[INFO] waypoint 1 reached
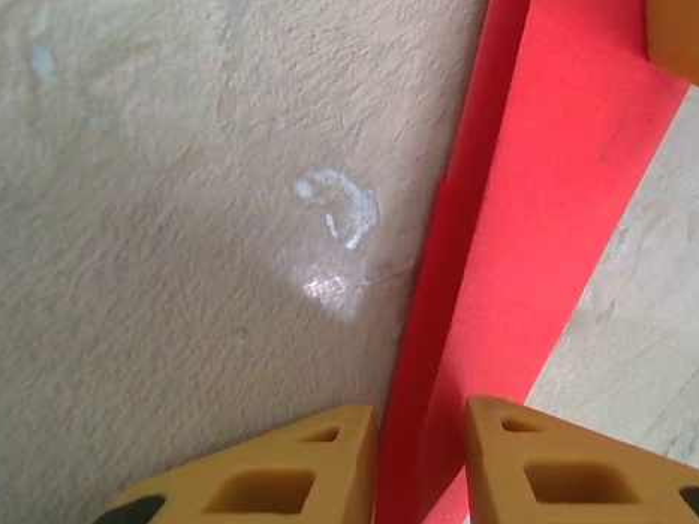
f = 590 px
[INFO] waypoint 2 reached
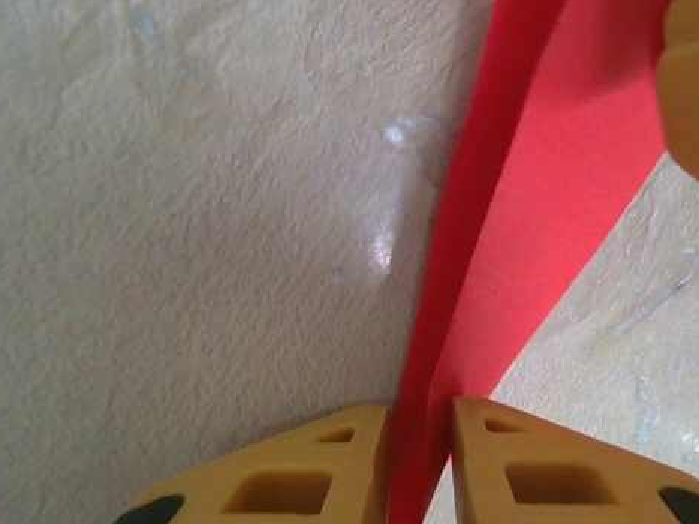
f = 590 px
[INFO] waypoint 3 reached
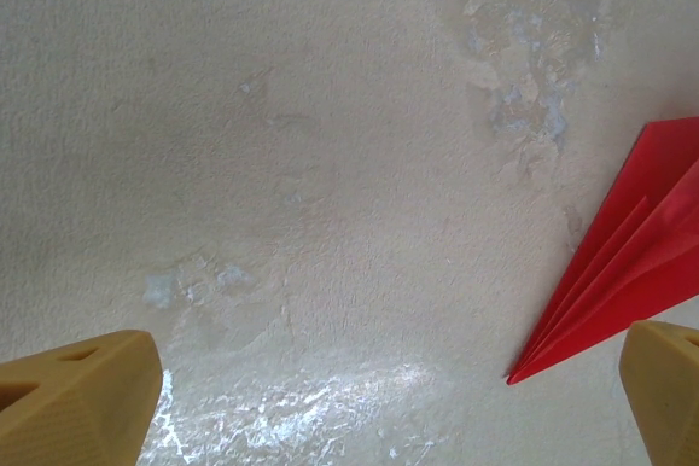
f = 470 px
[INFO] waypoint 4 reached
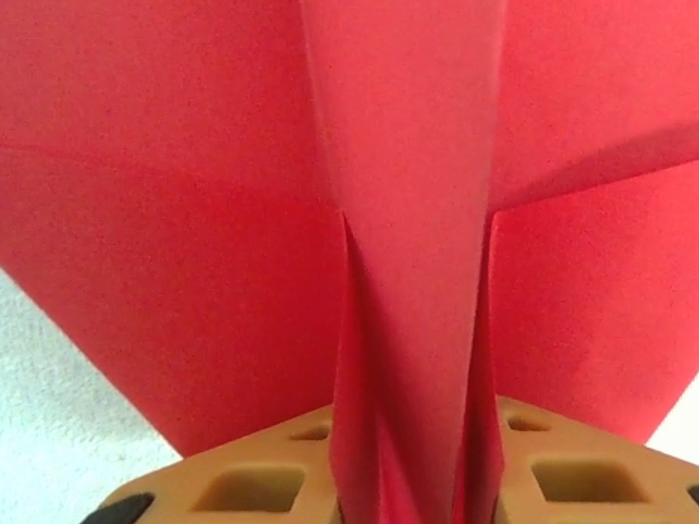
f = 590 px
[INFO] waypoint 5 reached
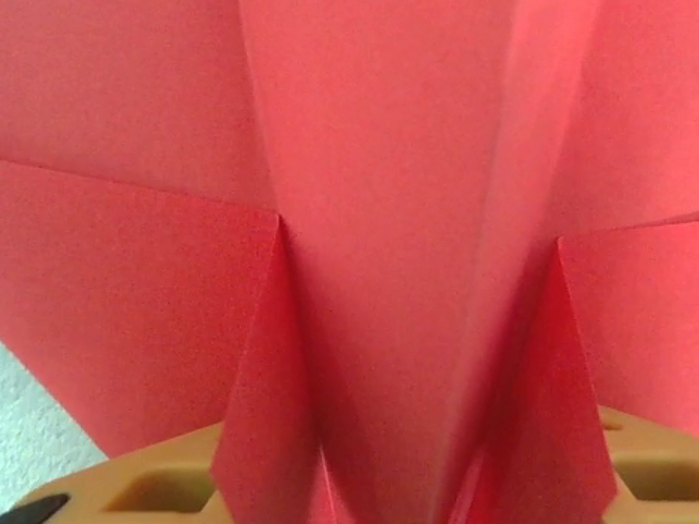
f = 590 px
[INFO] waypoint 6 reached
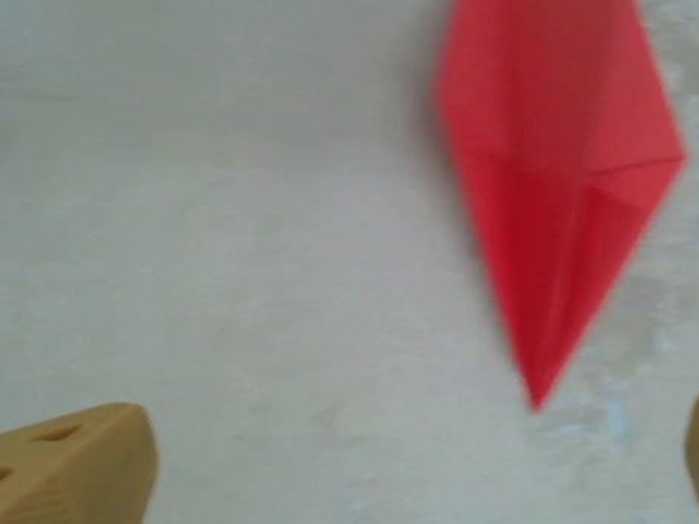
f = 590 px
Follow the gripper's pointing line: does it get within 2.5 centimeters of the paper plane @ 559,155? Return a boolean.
False

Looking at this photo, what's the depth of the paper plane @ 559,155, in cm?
Roughly 24.5 centimeters.

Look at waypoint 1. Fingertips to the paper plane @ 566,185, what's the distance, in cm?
Roughly 4.9 centimeters.

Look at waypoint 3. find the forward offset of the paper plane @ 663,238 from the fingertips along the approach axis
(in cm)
Roughly 11.4 centimeters.

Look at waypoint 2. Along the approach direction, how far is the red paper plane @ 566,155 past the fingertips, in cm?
Roughly 1.4 centimeters.

